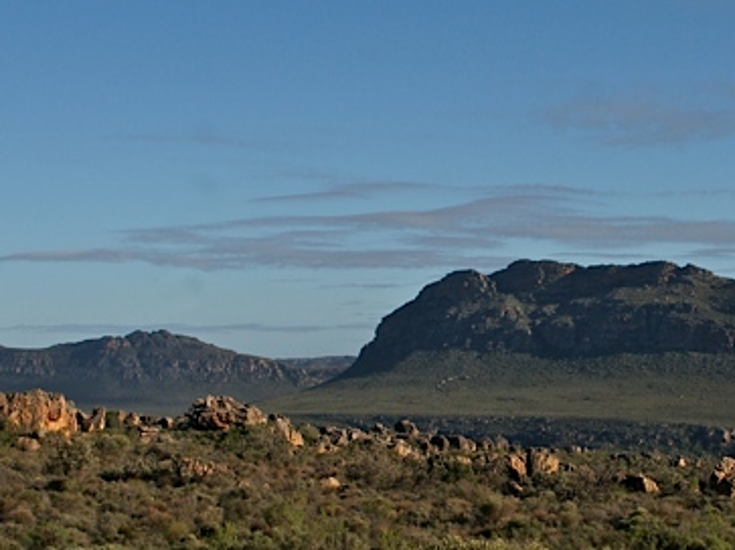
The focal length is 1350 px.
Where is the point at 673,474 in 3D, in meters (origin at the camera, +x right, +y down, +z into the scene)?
(9.78, 6.41, 42.16)

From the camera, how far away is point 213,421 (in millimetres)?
51848

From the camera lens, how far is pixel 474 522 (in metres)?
32.2

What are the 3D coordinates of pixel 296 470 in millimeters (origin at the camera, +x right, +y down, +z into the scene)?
(-2064, 5926, 41136)

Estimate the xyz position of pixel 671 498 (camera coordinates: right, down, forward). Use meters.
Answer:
(8.46, 6.27, 36.72)

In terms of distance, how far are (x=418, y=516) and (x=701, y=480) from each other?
1147cm

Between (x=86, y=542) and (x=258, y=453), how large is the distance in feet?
61.4

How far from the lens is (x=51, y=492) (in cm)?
3410

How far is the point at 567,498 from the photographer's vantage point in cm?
3648

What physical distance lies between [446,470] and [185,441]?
11.2 metres

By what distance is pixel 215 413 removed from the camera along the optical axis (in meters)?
52.3

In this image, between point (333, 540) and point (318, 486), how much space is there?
1101 centimetres

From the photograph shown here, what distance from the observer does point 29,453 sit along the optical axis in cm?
4158

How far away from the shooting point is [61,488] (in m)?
34.8

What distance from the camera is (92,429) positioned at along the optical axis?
161 ft

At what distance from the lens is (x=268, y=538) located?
26.5 meters
